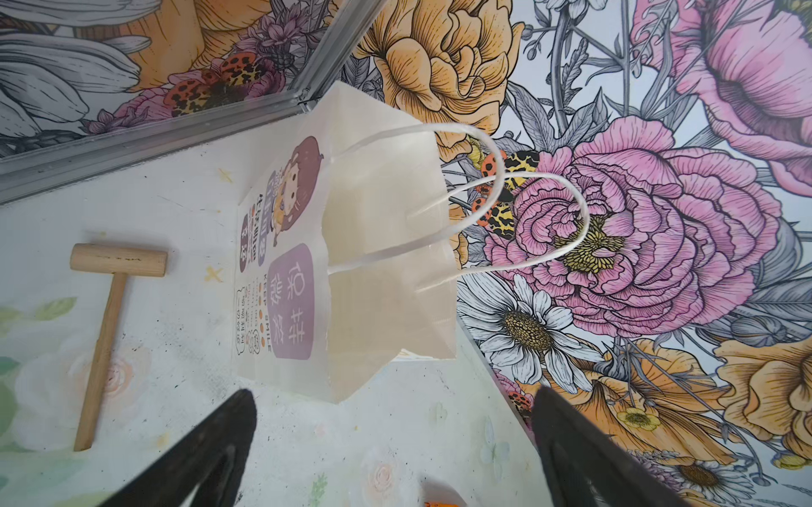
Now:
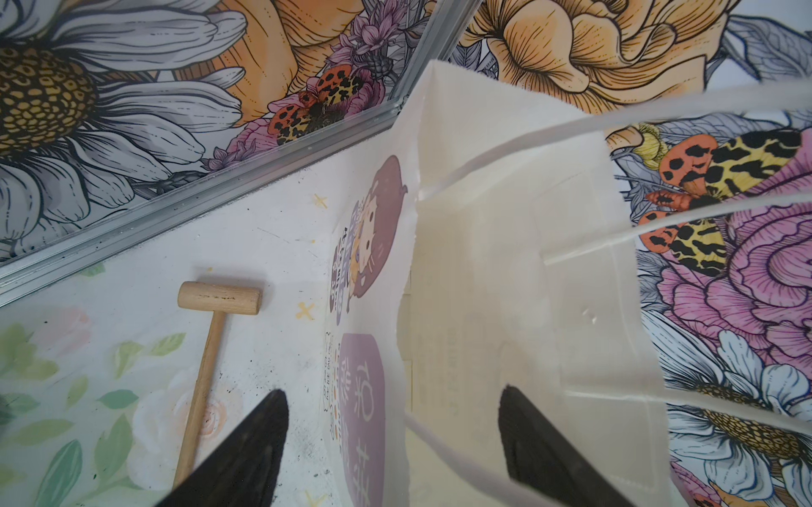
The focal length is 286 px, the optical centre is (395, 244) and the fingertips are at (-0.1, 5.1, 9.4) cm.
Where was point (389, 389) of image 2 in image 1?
[315, 267]
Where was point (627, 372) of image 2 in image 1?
[444, 270]
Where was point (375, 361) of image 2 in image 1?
[306, 257]
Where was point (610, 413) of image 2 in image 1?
[436, 294]
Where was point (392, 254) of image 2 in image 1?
[314, 194]
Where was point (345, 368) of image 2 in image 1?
[276, 282]
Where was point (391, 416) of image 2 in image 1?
[318, 280]
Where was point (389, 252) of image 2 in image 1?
[312, 193]
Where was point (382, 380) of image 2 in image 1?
[311, 264]
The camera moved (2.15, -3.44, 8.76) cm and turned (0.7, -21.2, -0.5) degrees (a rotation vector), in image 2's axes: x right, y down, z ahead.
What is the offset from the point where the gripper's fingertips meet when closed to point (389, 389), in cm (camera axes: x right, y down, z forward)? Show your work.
Same point in image 1: (315, 267)
Lens distortion: small
With the camera's turn undone = (315, 267) rotated by (-0.7, 21.2, 0.5) degrees = (423, 270)
Shift in y = 270 - 389 = -119 px
Pixels from centre = 270 - 244 = 26 px
Depth = (focal length · move down - pixels from centre · move ahead) / shift = (286 · (-3.44) - 26 · 8.76) / (-119) = (-983.84 - 227.76) / (-119) = -1211.6 / (-119) = 10.2 cm
Right of the camera ≈ -0.2 cm
Down from the camera ≈ 4.9 cm
Offset = (right, down, depth) - fingertips = (-0.2, 4.9, 10.2) - (-0.1, 5.1, 9.4) = (-0.1, -0.2, 0.8) cm
Between the fingers? maybe
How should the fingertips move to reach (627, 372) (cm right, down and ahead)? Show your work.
Same point in image 1: (444, 270)
Lens distortion: small
With the camera's turn undone = (444, 270) rotated by (-0.7, 21.2, 0.5) degrees = (566, 279)
Shift in y = 279 - 372 = -93 px
Pixels from centre = 279 - 244 = 35 px
Depth = (focal length · move down - pixels from centre · move ahead) / shift = (286 · (-3.44) - 35 · 8.76) / (-93) = (-983.84 - 306.6) / (-93) = -1290.44 / (-93) = 13.9 cm
Right of the camera ≈ 11.3 cm
Down from the camera ≈ 5.9 cm
Offset = (right, down, depth) - fingertips = (11.3, 5.9, 13.9) - (-0.1, 5.1, 9.4) = (11.4, 0.8, 4.5) cm
Between the fingers? no
